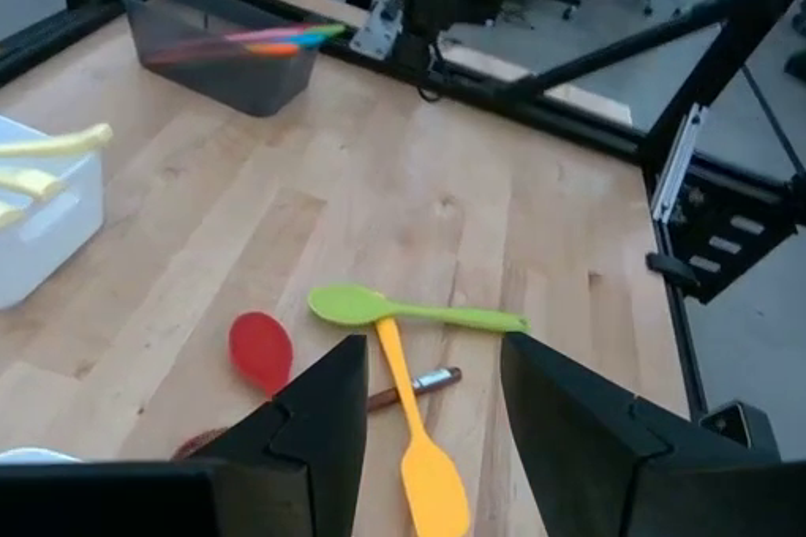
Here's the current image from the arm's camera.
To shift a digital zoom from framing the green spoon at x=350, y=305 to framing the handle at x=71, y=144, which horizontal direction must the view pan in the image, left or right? Left.
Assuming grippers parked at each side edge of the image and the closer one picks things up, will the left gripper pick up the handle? Yes.
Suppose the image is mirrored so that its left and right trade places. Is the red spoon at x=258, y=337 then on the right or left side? Right.
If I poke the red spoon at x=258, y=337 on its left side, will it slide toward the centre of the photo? Yes.
